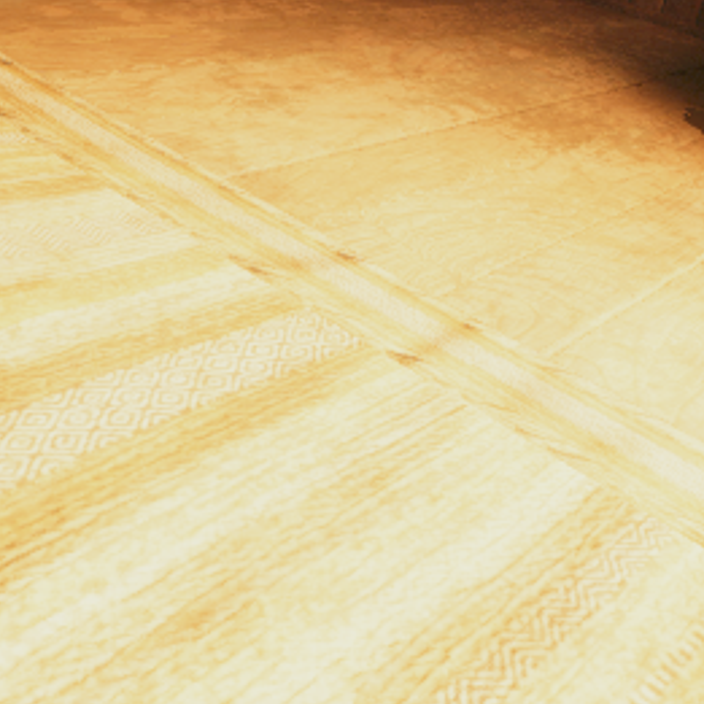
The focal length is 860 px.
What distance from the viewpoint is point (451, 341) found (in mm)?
1113

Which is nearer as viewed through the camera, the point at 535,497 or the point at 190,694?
the point at 190,694

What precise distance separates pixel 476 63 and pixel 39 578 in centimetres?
211

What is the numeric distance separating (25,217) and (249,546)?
663mm

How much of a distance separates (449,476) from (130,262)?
20.6 inches

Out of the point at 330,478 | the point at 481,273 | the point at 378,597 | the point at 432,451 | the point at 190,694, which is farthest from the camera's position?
the point at 481,273

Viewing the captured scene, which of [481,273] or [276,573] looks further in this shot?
[481,273]

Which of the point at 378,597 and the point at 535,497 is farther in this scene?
the point at 535,497

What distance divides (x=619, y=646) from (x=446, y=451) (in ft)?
0.89

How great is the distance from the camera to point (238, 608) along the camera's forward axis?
0.70 m

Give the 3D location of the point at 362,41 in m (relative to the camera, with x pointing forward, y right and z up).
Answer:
(2.47, 0.05, 0.86)

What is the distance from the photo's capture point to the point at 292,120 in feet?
6.04

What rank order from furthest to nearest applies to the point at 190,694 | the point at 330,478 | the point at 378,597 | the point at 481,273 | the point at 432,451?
the point at 481,273, the point at 432,451, the point at 330,478, the point at 378,597, the point at 190,694

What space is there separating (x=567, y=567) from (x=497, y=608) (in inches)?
3.6

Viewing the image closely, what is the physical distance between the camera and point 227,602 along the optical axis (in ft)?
2.29

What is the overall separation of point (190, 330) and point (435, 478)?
1.14 feet

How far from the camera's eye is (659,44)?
3128 millimetres

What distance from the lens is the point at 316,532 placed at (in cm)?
78

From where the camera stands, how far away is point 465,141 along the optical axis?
6.20 feet

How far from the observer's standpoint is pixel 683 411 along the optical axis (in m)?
1.07

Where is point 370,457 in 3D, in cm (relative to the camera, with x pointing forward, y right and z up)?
(87, 2, -11)

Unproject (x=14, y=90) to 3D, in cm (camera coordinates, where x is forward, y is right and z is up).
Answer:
(164, -58, 46)

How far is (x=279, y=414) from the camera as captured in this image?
913mm
